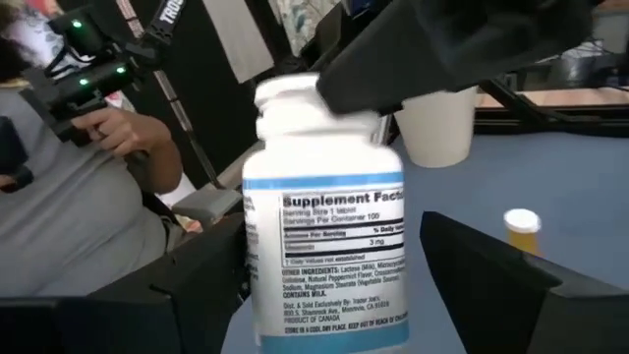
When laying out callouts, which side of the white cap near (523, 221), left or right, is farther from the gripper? Right.
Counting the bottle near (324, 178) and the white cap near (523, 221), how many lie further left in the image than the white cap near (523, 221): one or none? One.
